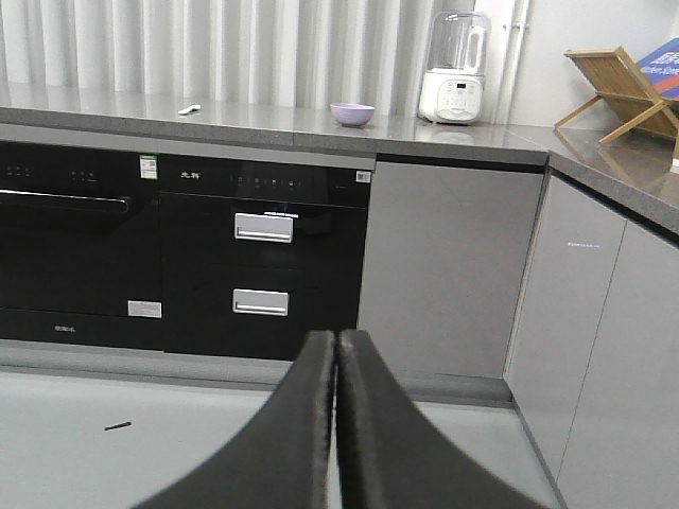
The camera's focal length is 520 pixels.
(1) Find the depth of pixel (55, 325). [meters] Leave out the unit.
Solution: 1.62
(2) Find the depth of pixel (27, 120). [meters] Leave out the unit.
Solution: 1.41
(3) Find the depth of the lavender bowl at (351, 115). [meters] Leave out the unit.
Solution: 1.53
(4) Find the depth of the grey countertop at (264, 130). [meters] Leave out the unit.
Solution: 1.40
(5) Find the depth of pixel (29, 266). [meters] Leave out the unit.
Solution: 1.55
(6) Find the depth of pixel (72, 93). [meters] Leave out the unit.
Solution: 1.78
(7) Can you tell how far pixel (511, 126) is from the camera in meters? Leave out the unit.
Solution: 1.90
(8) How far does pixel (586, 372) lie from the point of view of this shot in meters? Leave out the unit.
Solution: 1.13
